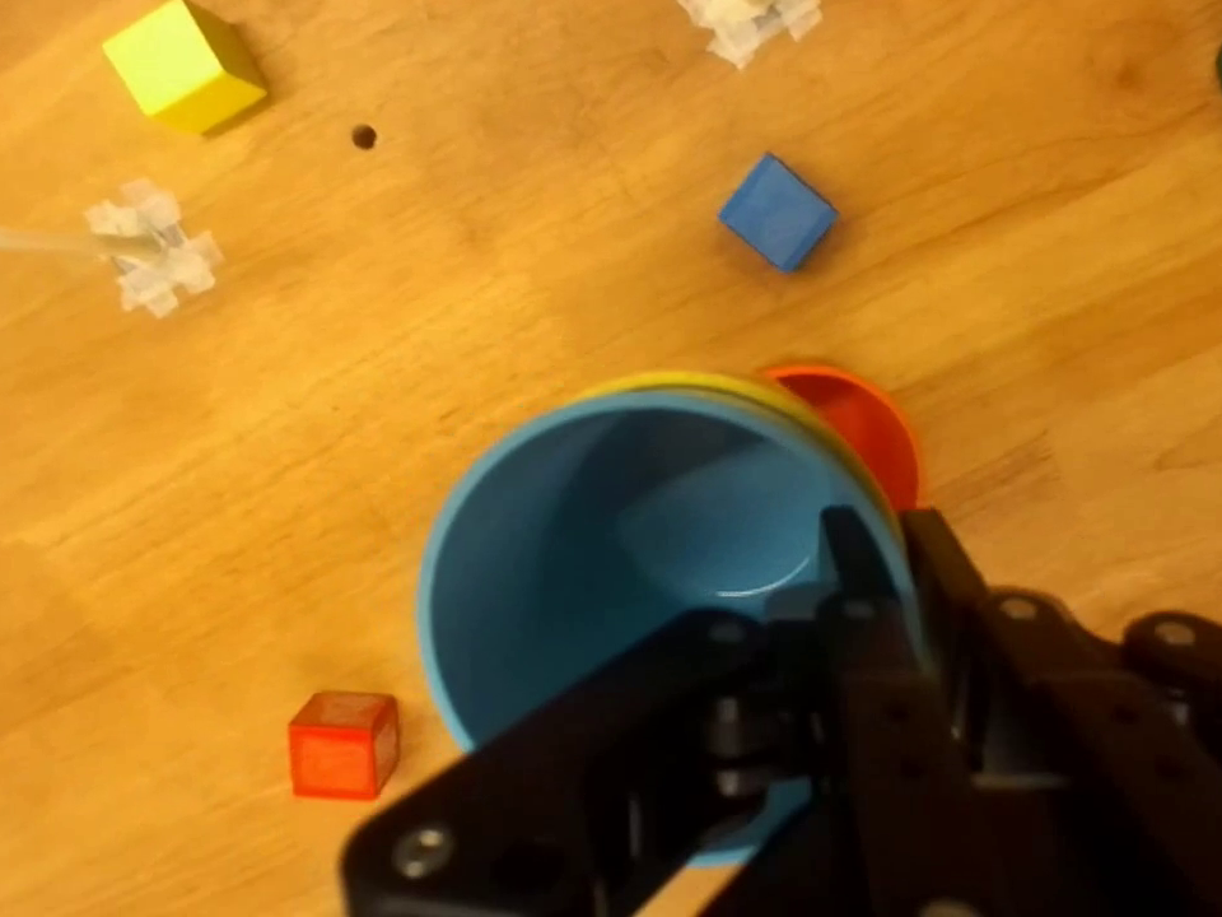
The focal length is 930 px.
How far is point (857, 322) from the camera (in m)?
0.37
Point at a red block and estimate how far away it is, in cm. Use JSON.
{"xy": [346, 727], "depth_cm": 39.9}
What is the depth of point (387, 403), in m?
0.39
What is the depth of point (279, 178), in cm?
36.2
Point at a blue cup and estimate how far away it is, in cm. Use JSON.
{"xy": [630, 517], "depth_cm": 20.3}
